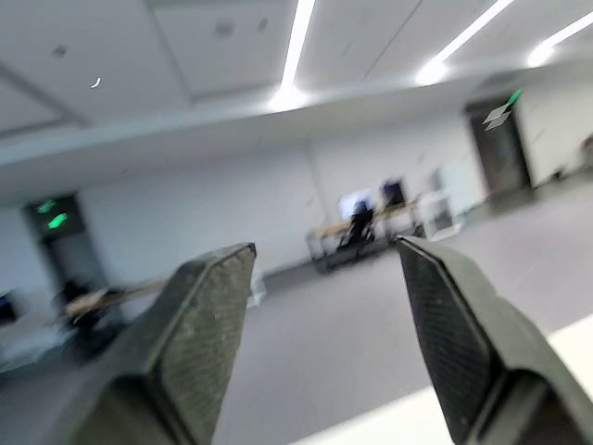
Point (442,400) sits seventy-one millimetres from the camera.
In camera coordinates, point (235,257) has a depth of eighty-four millimetres.
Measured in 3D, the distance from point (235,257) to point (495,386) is sixty-nine millimetres.
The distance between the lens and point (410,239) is eighty-nine millimetres.
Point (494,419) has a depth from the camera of fifty-four millimetres.
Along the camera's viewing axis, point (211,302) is sixty-eight millimetres out.
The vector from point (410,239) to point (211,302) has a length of sixty-one millimetres.
